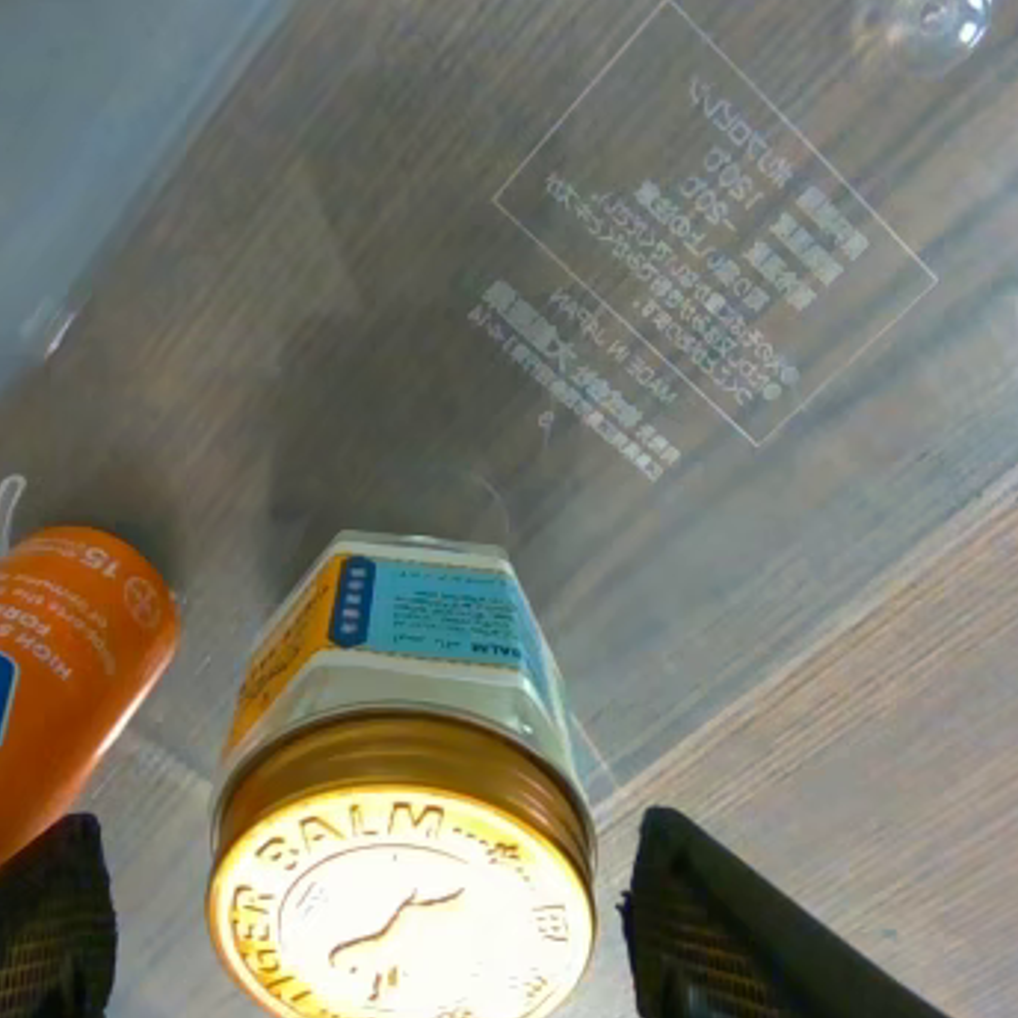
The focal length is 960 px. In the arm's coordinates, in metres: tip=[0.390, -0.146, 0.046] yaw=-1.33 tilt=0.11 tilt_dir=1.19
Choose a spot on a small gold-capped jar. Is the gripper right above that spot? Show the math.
Small gold-capped jar: at (398, 907)
Going straight down, the gripper lands at: (367, 863)
Gap right in the picture: about 0.004 m
Gap up in the picture: about 0.000 m
Picture right, in the arm's axes = (cos(yaw), sin(yaw)) = (cos(-1.33), sin(-1.33)) = (0.238, -0.971)
Picture up, in the arm's axes = (-sin(yaw), cos(yaw)) = (0.971, 0.238)
Move = gap right * picture right + gap up * picture up = 0.004 * (0.238, -0.971) + 0.000 * (0.971, 0.238) = (0.001, -0.004) m
New position = tip + move = (0.390, -0.146) + (0.001, -0.004) = (0.391, -0.150) m
Length of the move = sqrt(0.001^2 + (-0.004)^2) = 0.004 m
Lined up (within 0.02 m)? 0.004 < 0.02, so yes
